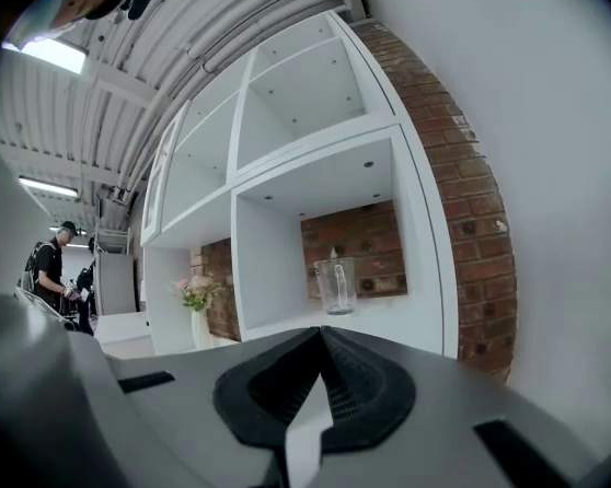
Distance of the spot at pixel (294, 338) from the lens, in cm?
9.3 centimeters
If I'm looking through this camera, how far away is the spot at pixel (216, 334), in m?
0.780 meters
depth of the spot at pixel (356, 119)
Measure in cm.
18.6 centimeters
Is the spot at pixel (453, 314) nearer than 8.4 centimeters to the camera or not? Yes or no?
no
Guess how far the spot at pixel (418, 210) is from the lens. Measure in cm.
14.9 centimeters
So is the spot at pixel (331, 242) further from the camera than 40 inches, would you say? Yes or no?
no
